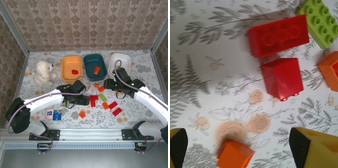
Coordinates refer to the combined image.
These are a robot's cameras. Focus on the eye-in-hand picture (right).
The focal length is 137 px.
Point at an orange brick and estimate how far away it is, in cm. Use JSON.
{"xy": [235, 155], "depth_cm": 15.6}
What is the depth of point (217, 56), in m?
0.154
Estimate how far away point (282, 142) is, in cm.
19.9
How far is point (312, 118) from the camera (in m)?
0.206
